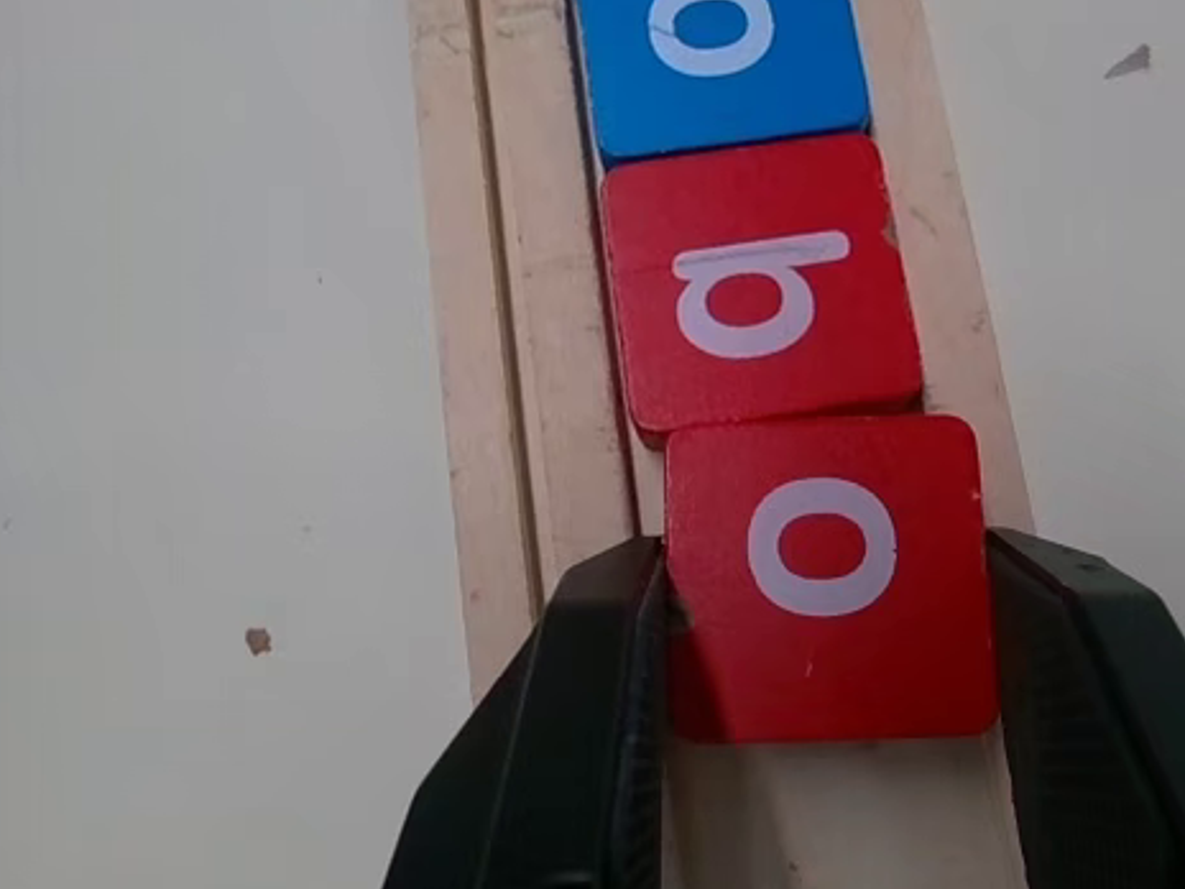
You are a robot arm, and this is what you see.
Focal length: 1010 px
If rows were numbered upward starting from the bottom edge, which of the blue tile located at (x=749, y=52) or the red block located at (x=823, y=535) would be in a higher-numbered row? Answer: The blue tile.
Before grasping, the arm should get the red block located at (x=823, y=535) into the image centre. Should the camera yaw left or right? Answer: Right.
